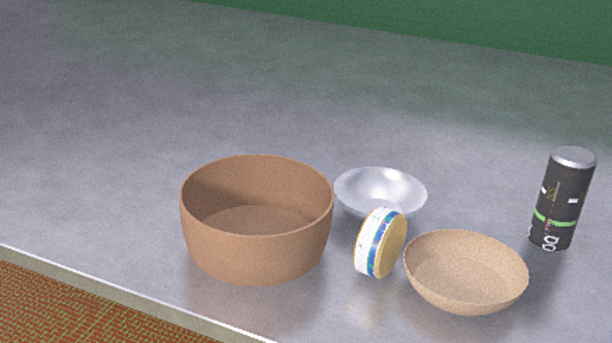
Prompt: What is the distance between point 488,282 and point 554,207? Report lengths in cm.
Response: 12.9 centimeters.

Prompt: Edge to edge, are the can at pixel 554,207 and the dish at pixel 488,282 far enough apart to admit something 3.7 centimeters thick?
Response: Yes.

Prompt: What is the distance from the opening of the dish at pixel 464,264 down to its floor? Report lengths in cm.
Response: 3.0 centimeters.

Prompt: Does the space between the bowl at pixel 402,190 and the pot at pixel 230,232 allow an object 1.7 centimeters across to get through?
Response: Yes.

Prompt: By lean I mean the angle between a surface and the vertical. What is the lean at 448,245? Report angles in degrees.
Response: 32 deg.

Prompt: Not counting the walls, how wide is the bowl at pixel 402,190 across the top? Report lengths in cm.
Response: 12.7 centimeters.

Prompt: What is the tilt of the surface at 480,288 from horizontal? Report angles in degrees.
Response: 0 deg.

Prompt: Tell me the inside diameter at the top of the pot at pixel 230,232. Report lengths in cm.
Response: 19.0 centimeters.

